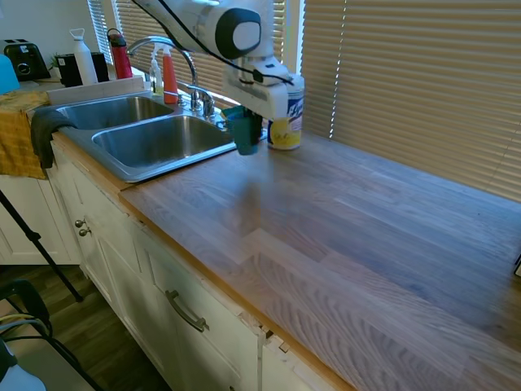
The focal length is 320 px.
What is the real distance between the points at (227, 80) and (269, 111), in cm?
16.6
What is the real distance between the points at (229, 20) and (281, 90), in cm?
16.9
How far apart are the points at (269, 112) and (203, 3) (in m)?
0.235
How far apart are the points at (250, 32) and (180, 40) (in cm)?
14.3
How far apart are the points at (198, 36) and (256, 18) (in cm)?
11.0
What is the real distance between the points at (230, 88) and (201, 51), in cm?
17.7
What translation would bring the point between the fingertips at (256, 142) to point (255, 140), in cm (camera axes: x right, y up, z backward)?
-0.2, 0.3, 1.9
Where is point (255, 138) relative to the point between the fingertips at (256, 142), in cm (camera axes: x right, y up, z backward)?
-0.2, 0.6, 2.3
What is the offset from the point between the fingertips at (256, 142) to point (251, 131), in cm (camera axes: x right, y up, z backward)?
-1.2, 2.4, 2.3
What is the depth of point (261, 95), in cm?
69.3
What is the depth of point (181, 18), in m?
0.589
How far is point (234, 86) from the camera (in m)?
0.763
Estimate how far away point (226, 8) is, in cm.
54.4
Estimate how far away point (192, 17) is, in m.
0.574
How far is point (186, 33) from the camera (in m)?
0.594
